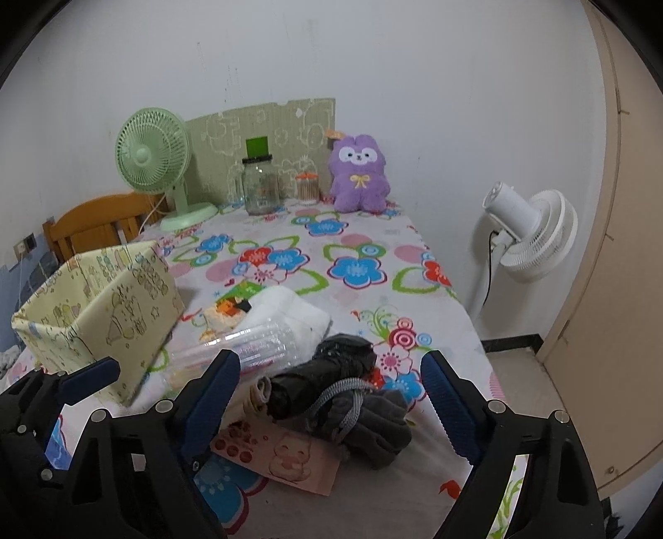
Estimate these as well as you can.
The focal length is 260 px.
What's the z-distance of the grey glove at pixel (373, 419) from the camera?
0.136m

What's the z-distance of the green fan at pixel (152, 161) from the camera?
0.430m

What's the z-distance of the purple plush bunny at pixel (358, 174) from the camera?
0.547m

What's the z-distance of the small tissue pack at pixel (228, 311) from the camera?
0.244m

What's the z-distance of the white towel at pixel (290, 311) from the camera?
0.237m

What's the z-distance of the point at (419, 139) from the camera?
0.611m

